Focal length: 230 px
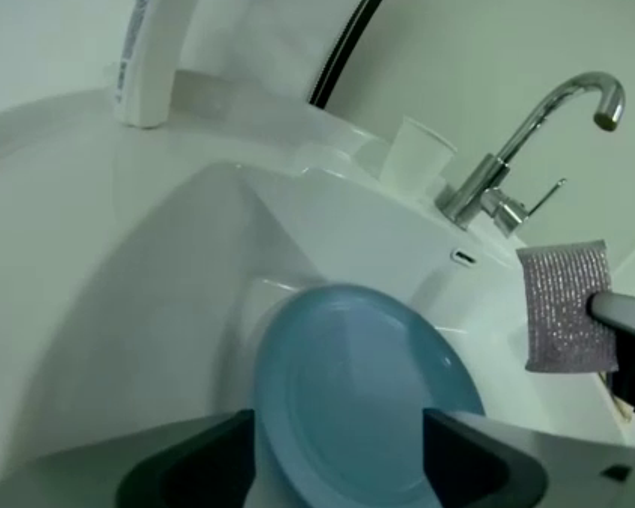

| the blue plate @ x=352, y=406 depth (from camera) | 6.6 in |
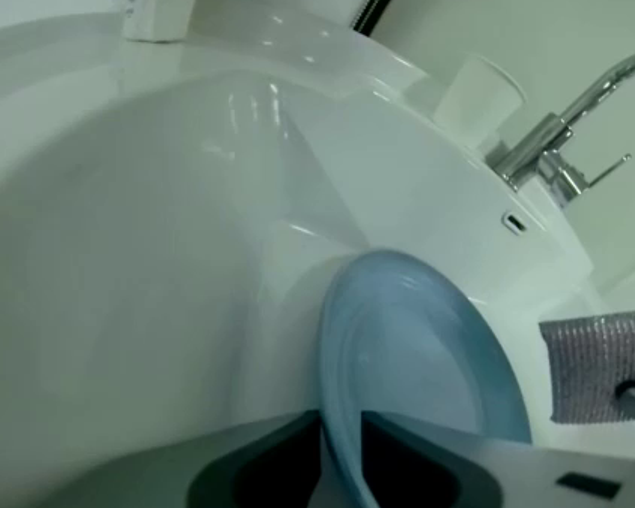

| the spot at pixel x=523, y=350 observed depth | 9.7 in |
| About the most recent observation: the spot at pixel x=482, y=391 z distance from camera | 6.1 in |
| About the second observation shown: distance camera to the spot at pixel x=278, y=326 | 5.6 in |
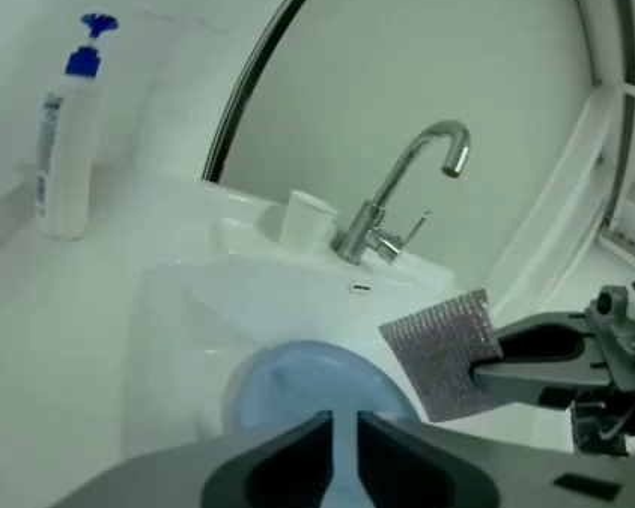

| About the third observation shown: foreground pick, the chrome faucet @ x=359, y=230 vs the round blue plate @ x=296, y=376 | The round blue plate |
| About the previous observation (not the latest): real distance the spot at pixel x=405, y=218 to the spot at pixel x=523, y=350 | 11.6 in |
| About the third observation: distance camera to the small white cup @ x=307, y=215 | 11.6 in |
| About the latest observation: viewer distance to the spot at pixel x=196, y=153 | 11.4 in |
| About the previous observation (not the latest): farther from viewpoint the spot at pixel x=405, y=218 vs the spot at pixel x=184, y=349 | The spot at pixel x=405, y=218 |
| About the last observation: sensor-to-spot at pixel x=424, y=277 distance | 23.0 in |
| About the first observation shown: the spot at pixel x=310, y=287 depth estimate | 9.9 in |
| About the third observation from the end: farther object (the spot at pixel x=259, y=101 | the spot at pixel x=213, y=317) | The spot at pixel x=259, y=101 |
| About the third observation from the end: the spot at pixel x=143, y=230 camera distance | 3.8 in |
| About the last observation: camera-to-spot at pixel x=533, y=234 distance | 41.6 in |
